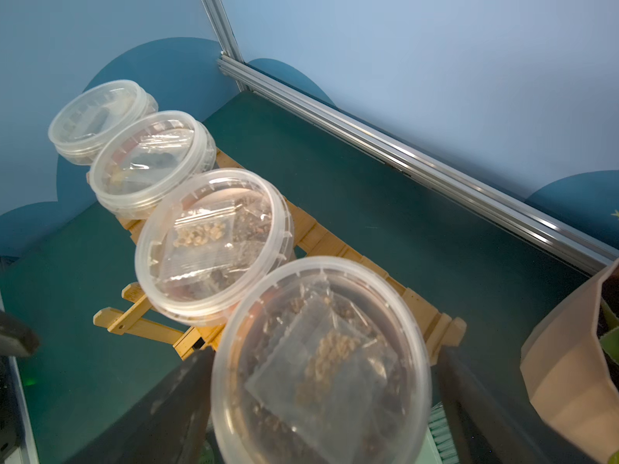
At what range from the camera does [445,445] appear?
0.325 meters

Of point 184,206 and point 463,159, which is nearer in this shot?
point 184,206

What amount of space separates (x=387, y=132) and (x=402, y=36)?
17.0cm

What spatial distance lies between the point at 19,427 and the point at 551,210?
87.4 cm

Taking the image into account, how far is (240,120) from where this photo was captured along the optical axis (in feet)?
2.384

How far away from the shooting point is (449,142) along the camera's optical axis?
16.26 inches

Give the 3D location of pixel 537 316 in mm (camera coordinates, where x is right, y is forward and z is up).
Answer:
(334, 370, -115)

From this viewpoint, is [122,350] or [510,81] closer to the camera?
[510,81]

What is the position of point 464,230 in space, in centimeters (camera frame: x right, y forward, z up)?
(27.6, 45.0, 0.3)

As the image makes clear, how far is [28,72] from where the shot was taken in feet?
1.655

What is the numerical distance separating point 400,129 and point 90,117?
0.443m

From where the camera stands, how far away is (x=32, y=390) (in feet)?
1.567

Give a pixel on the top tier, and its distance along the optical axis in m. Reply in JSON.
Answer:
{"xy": [325, 241], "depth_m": 0.182}

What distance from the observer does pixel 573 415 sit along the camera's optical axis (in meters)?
0.244

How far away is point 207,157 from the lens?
14.9 cm

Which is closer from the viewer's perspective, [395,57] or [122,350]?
[395,57]

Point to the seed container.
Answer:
[320, 361]

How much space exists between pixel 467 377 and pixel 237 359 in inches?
2.77

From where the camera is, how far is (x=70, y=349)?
0.499 metres
